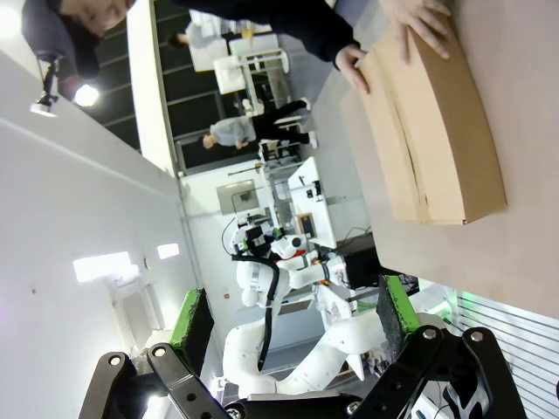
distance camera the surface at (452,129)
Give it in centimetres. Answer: It's about 41.9 cm away.
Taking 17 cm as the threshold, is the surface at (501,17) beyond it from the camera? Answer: Yes
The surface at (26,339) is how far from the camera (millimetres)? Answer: About 1158 mm.
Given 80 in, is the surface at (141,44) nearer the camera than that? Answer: No
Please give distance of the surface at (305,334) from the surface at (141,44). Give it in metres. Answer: Approximately 5.543 m.
